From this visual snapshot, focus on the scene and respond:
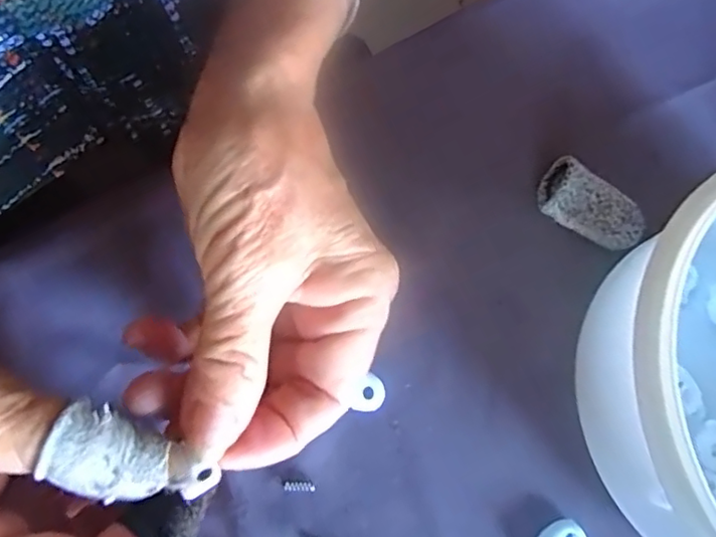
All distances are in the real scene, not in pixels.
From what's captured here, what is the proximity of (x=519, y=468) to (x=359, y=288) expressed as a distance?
112mm

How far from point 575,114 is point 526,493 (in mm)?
170

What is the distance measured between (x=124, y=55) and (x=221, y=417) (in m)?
0.15

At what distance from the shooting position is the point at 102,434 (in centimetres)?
15.2

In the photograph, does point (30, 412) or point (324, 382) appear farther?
point (324, 382)

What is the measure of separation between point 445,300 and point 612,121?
0.386 feet

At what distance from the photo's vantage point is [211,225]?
0.17 m

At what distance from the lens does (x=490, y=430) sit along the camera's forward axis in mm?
243

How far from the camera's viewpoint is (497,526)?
237 millimetres

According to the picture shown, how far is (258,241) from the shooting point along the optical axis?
6.48 inches

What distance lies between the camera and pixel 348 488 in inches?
9.08

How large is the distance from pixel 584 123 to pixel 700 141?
0.05 meters

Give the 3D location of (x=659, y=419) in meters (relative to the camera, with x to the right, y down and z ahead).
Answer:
(0.085, 0.043, 0.180)

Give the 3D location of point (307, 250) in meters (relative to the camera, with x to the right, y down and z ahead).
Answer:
(-0.016, -0.006, 0.178)

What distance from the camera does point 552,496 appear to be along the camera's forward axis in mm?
240

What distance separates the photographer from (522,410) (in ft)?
0.81

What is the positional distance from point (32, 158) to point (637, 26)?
290 mm

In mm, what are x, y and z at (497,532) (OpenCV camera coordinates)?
(51, 100, 236)

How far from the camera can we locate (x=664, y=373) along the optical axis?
0.18 metres
